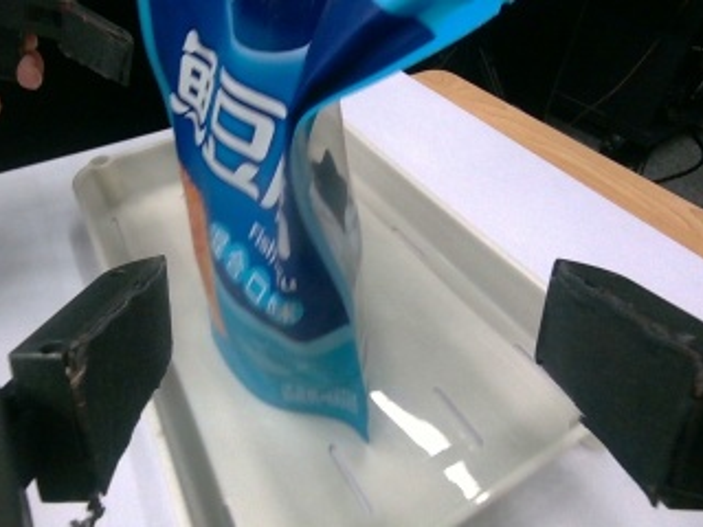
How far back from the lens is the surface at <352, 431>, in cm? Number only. 23.8
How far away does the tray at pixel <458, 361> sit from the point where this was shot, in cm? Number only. 26.9
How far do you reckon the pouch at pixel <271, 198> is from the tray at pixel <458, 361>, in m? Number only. 0.163
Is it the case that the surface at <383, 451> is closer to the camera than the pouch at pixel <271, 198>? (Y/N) N
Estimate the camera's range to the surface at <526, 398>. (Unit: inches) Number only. 10.0
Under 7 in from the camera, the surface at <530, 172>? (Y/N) N
